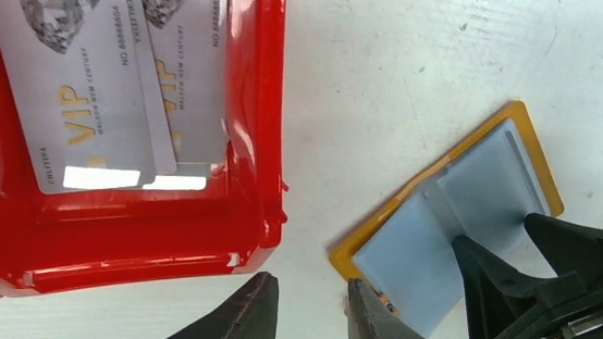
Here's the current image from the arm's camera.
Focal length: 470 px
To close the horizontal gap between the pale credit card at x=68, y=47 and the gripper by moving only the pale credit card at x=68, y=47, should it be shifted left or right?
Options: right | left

right

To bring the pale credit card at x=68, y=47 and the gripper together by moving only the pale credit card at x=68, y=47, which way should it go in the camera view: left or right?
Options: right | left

right

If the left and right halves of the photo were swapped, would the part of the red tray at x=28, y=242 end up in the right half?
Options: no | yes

yes

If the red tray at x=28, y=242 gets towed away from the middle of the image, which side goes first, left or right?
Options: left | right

left

